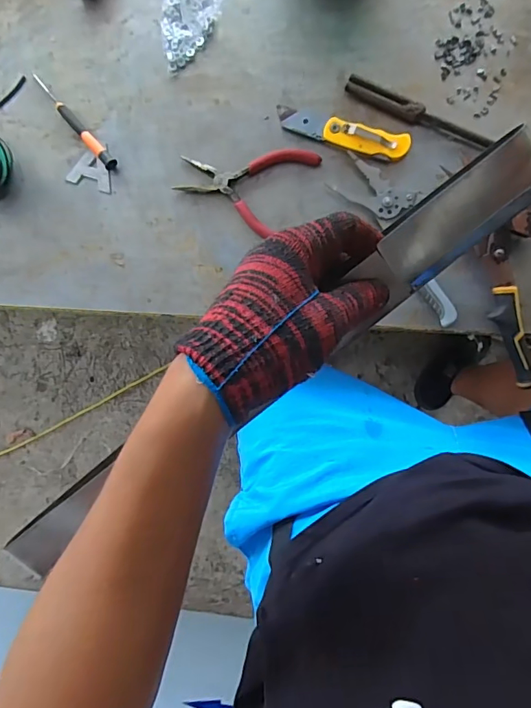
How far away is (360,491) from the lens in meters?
0.455

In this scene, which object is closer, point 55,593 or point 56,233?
point 55,593

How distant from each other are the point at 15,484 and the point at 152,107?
1174mm

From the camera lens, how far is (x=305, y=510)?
1.496 feet

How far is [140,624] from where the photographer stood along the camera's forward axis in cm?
26.5

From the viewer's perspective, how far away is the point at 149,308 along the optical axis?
1.740 ft

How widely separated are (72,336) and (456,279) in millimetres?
1095

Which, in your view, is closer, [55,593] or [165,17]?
[55,593]

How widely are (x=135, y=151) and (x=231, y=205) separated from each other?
0.420 feet

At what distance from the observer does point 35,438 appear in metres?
1.328

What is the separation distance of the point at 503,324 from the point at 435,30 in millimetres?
322

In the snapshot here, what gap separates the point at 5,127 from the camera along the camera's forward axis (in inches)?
21.44

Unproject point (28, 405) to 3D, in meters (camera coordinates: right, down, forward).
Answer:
(-0.656, 0.143, 1.322)

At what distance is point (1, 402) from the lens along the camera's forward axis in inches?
53.17

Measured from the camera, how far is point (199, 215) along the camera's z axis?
528 millimetres

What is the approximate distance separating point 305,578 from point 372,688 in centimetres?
14.1

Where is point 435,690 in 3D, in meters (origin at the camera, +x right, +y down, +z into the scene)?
(0.091, 0.181, 0.260)

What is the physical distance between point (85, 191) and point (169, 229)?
0.354 ft

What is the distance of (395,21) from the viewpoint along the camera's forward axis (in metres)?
0.515

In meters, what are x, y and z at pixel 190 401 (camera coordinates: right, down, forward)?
(-0.038, 0.024, 0.239)
